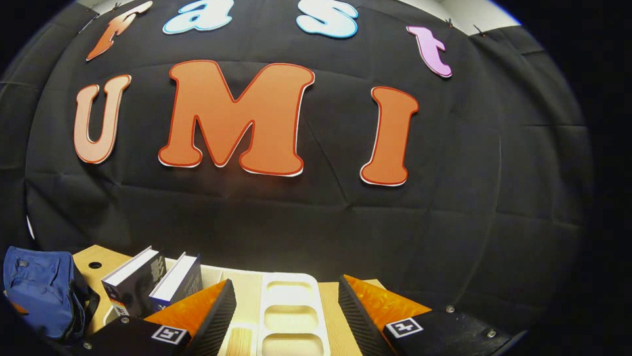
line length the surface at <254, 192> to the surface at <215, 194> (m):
0.093
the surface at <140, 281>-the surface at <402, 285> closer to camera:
surface at <140, 281>
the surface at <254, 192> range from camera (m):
0.476
